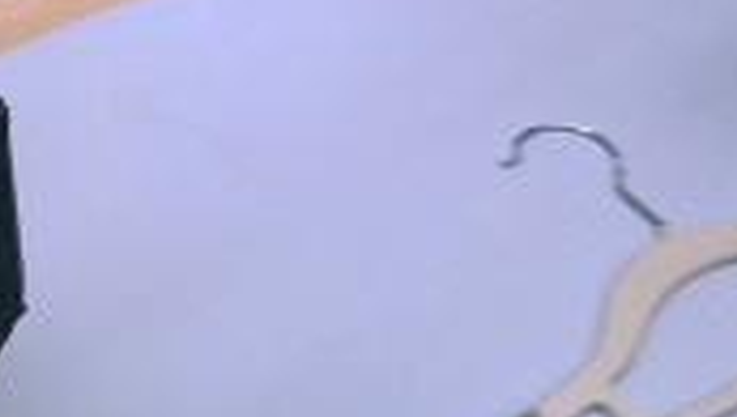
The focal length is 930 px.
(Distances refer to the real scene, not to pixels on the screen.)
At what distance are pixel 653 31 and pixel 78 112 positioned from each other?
301 mm

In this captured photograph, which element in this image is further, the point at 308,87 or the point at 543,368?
the point at 308,87

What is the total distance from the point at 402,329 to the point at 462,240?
0.053m

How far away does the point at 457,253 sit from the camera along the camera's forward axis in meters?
0.375

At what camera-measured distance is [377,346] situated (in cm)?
34.0

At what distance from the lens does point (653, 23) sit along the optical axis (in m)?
0.504

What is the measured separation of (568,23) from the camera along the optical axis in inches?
19.68

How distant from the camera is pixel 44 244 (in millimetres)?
364

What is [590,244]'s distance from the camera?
1.257 feet

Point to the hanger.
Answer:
(658, 325)

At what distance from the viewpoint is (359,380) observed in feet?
1.078

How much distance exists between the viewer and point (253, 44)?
469 millimetres

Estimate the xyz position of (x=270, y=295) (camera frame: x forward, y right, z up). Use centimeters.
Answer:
(35.3, -3.7, -3.2)

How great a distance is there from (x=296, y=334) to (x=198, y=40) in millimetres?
195

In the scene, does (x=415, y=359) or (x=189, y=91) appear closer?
(x=415, y=359)

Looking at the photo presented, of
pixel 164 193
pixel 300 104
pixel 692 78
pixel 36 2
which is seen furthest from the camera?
pixel 36 2

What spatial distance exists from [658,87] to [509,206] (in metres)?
0.122

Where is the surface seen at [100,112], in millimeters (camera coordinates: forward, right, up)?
(423, -126, 45)
